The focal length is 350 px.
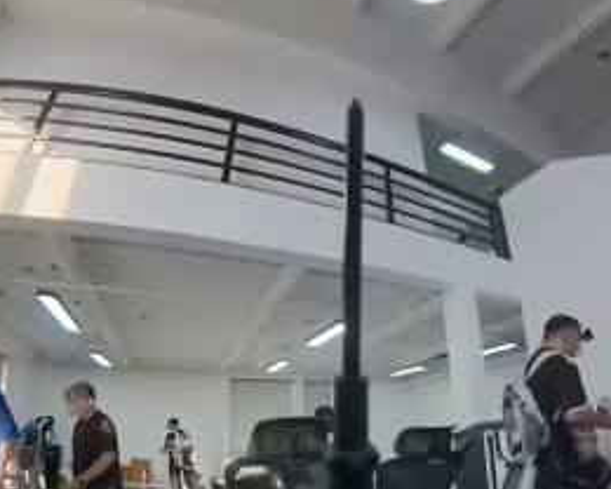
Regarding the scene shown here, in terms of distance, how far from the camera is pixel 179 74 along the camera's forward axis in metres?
3.403

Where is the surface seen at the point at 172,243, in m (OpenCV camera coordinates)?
(-0.931, -0.030, 2.493)

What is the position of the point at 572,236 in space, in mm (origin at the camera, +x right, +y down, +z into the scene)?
(2531, -206, 2884)

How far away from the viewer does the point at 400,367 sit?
5.596 m

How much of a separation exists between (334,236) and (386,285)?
4.247 feet

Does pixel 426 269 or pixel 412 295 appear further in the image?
pixel 412 295

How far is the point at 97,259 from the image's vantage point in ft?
10.152

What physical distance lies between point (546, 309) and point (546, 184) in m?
1.369

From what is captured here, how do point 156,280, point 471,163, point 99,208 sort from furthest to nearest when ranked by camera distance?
point 471,163 > point 156,280 > point 99,208

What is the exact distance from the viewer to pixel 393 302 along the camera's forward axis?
4179 mm

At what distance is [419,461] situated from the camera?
4.246 feet

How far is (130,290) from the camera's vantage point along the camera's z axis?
3509 mm

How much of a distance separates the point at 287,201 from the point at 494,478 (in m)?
2.465

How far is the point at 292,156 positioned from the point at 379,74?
6.121 feet

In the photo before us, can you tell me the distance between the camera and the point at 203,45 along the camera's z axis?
3.651 m

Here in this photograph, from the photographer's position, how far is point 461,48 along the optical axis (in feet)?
16.214

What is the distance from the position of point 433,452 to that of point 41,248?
3.358 meters

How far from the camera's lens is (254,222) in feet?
8.515

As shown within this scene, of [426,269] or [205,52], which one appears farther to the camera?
[205,52]

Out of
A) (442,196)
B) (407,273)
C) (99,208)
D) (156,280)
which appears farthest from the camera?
(442,196)

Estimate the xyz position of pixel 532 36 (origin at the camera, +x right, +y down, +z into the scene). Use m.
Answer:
(3.137, -3.268, 4.469)

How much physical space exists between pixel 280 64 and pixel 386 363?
182.47 inches

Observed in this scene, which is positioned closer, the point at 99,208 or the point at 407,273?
the point at 99,208
